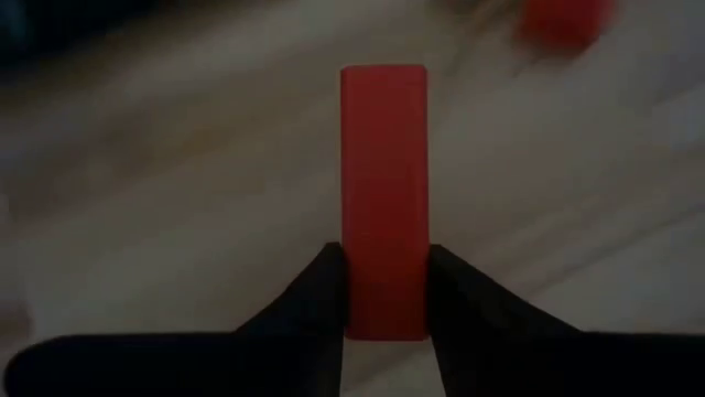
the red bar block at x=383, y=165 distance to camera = 9.7 cm
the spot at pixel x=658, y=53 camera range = 16.1 cm
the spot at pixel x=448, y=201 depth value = 15.0 cm
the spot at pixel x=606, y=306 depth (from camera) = 14.4 cm
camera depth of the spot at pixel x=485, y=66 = 16.0 cm
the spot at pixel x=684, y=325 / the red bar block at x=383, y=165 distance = 14.6 cm
